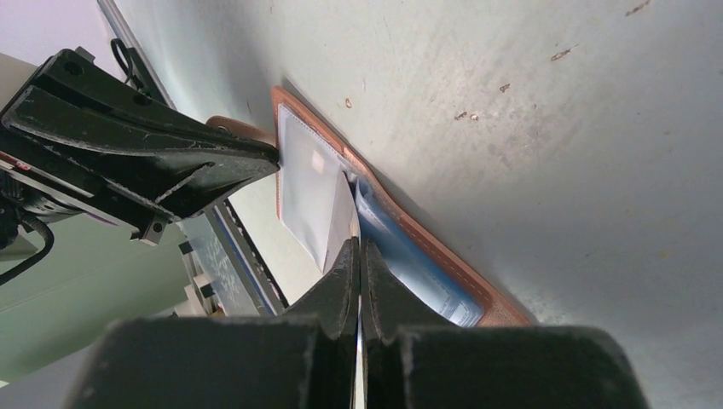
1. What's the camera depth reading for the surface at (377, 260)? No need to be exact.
~115 mm
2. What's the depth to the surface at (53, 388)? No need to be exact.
~1634 mm
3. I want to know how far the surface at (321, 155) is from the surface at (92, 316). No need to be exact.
~1999 mm
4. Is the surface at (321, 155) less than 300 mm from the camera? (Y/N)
Y
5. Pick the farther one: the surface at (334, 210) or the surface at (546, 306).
The surface at (334, 210)
